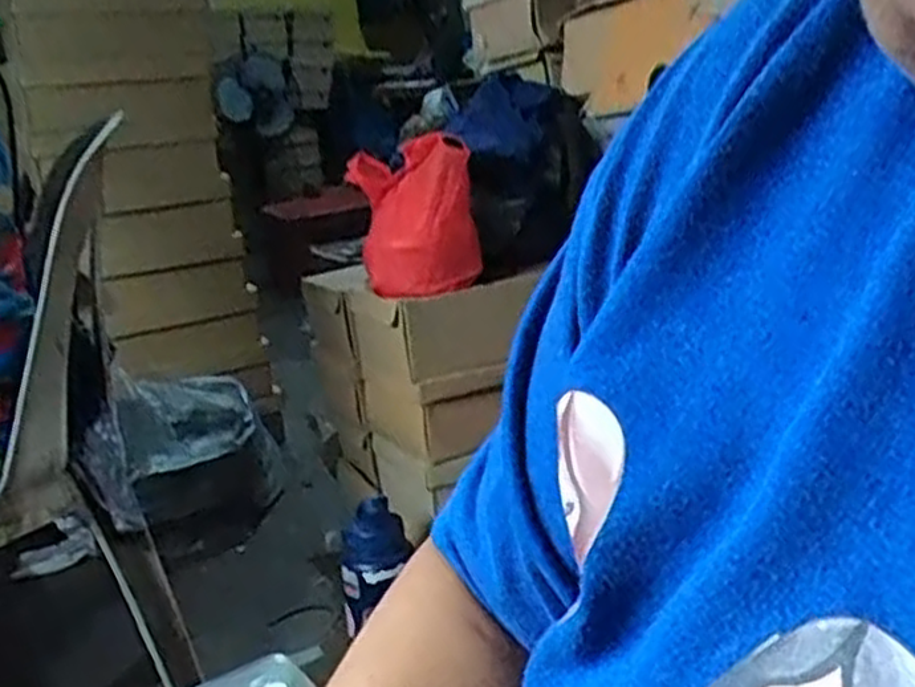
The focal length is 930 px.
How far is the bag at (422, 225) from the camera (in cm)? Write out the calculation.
Edges: (408, 140), (441, 294)
True size ≈ 19.5 cm
Size in the image = √((441 - 408)² + (294 - 140)²) = 157 px
Depth = focal length · true size / size in the image = 930 · 19.5 / 157 = 115.5 cm
